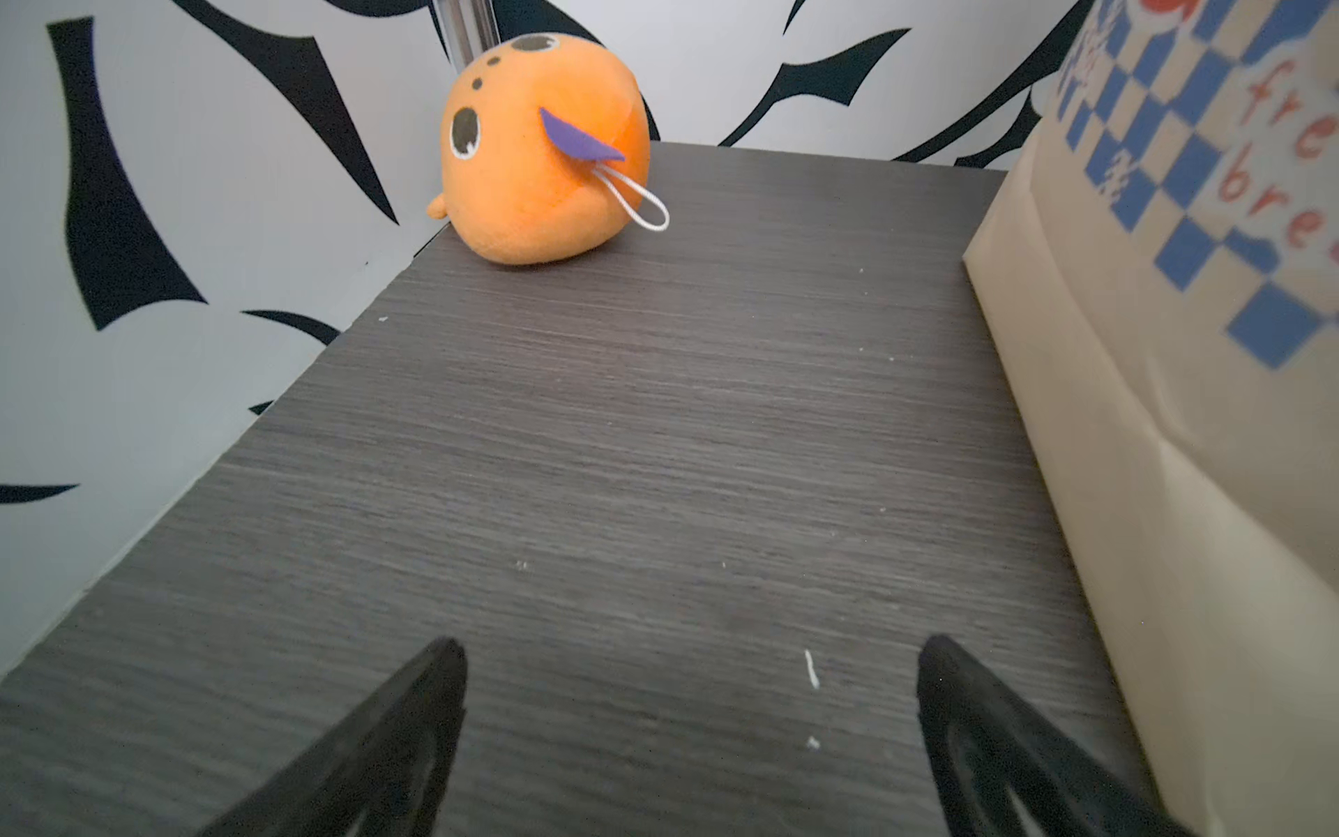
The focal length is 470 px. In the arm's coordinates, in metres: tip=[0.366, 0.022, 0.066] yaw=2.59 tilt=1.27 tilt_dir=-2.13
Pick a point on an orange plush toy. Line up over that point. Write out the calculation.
Orange plush toy: pixel (542, 153)
Where the gripper would land: (680, 737)
Gap right in the image ≈ -0.063 m
Gap up in the image ≈ 0.196 m
Image right, in the arm's axes = (cos(yaw), sin(yaw)) = (cos(2.59), sin(2.59)) = (-0.852, 0.524)
Image up, in the arm's axes = (-sin(yaw), cos(yaw)) = (-0.524, -0.852)
Move = gap right × image right + gap up × image up = -0.063 × (-0.852, 0.524) + 0.196 × (-0.524, -0.852) = (-0.049, -0.200) m
New position = tip + move = (0.366, 0.022) + (-0.049, -0.200) = (0.317, -0.178) m
Length of the move = √((-0.049)² + (-0.200)²) = 0.206 m
Lined up already (within 0.02 m)? 0.206 ≥ 0.02, so no
